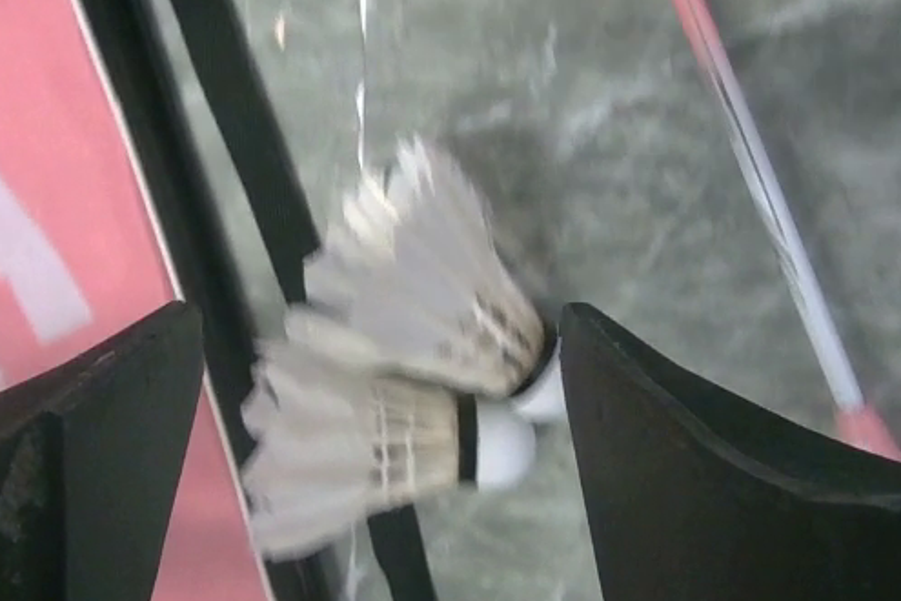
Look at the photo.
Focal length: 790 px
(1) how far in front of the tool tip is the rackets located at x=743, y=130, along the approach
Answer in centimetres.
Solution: 5.7cm more.
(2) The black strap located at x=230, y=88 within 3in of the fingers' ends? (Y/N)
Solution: N.
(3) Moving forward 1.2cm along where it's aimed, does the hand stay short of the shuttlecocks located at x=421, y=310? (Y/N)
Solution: Y.
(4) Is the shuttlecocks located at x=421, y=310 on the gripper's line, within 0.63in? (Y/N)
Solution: N.
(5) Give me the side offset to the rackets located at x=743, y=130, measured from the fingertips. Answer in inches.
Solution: 3.4in to the right, roughly.
